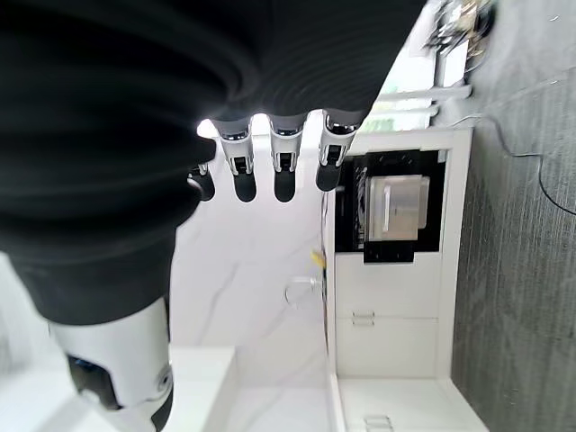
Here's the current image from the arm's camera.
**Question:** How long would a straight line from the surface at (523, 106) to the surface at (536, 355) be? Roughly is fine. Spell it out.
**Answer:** Ninety-three centimetres.

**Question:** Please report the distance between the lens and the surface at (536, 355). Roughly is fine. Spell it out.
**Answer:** One hundred three centimetres.

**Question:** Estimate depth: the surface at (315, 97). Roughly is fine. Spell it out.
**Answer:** Nine centimetres.

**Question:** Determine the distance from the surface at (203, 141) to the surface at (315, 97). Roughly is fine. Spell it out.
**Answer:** Four centimetres.

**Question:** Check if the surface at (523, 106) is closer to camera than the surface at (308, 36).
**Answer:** No.

